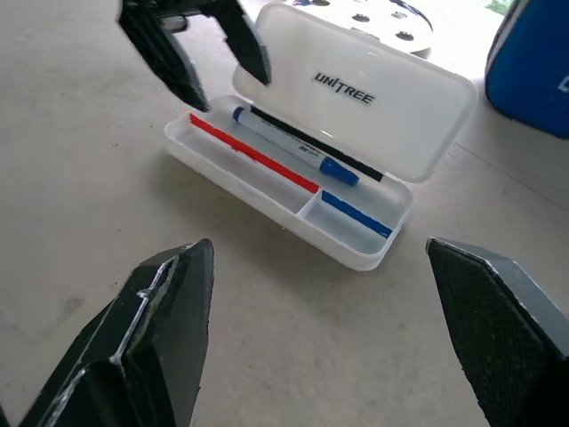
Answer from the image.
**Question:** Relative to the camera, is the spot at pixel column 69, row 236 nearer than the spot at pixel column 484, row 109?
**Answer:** Yep.

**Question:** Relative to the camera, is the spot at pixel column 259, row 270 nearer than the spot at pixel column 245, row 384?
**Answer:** Nope.

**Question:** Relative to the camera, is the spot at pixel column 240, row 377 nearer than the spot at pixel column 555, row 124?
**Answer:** Yep.

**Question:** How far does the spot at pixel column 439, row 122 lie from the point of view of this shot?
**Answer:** Around 258 mm.

